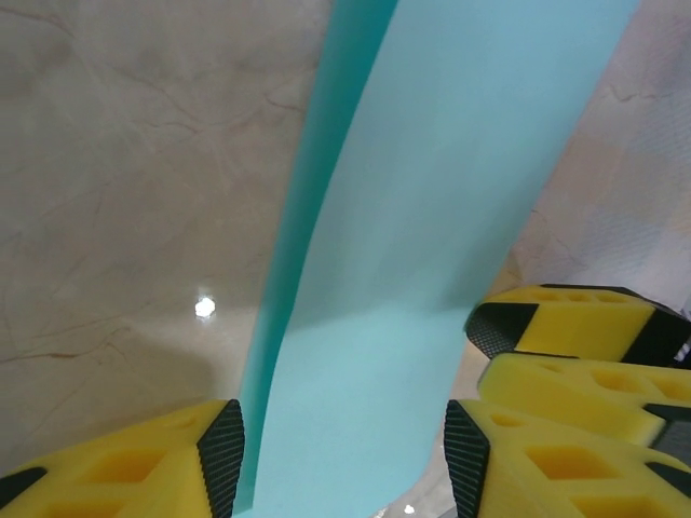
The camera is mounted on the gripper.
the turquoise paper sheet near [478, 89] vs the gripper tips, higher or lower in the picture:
Higher.
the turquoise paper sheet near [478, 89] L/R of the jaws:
Right.
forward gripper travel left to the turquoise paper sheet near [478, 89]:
45 mm.
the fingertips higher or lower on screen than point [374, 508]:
Higher.
